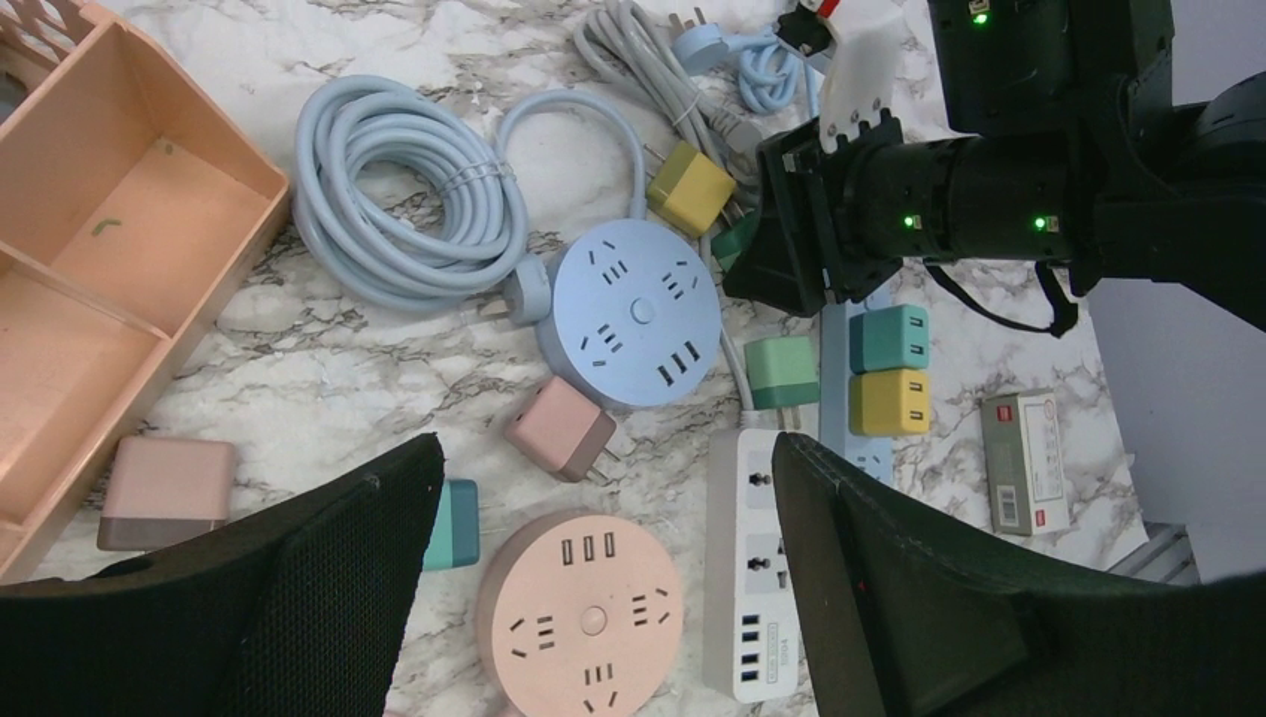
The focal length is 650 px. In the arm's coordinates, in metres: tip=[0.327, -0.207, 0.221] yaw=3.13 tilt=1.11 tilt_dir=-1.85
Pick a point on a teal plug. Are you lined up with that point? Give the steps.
Teal plug: at (454, 537)
Where the gripper would land if lowered straight down: (427, 464)
Offset right in the picture: about 0.008 m
Offset up in the picture: about -0.035 m
Picture right, in the arm's axes = (cos(yaw), sin(yaw)) = (cos(3.13), sin(3.13)) = (-1.000, 0.012)
Picture up, in the arm's axes = (-sin(yaw), cos(yaw)) = (-0.012, -1.000)
Move = offset right * picture right + offset up * picture up = 0.008 * (-1.000, 0.012) + (-0.035) * (-0.012, -1.000) = (-0.008, 0.035) m
New position = tip + move = (0.327, -0.207) + (-0.008, 0.035) = (0.319, -0.172) m
Length of the move = sqrt((-0.008)^2 + 0.035^2) = 0.036 m
Lined up (within 0.02 m)? 0.036 >= 0.02, so no
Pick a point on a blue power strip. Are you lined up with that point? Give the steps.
Blue power strip: at (868, 451)
Where the gripper would land if lowered straight down: (427, 464)
Offset right in the picture: about 0.284 m
Offset up in the picture: about 0.009 m
Picture right, in the arm's axes = (cos(yaw), sin(yaw)) = (cos(3.13), sin(3.13)) = (-1.000, 0.012)
Picture up, in the arm's axes = (-sin(yaw), cos(yaw)) = (-0.012, -1.000)
Move = offset right * picture right + offset up * picture up = 0.284 * (-1.000, 0.012) + 0.009 * (-0.012, -1.000) = (-0.284, -0.006) m
New position = tip + move = (0.327, -0.207) + (-0.284, -0.006) = (0.043, -0.213) m
Length of the move = sqrt((-0.284)^2 + (-0.006)^2) = 0.284 m
Lined up (within 0.02 m)? 0.284 >= 0.02, so no
